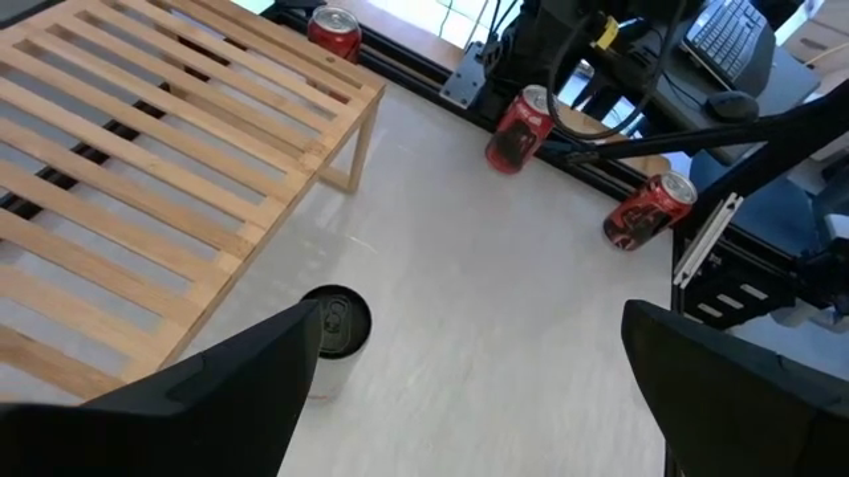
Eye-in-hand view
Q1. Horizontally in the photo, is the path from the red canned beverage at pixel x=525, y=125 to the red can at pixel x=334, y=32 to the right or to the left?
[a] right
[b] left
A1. [b]

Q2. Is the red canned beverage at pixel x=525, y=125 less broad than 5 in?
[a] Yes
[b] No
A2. [a]

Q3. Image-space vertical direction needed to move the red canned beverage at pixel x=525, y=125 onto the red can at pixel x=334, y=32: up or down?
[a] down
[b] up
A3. [b]

